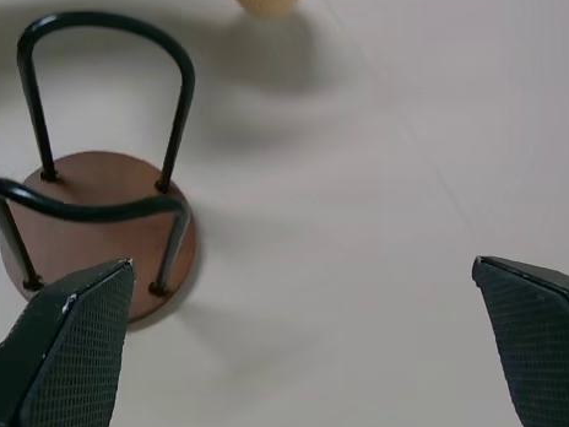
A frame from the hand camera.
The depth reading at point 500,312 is 9.5 centimetres.
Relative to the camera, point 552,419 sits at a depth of 7.8 centimetres.
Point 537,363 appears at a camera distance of 8.3 centimetres.
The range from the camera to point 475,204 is 38.1 centimetres.
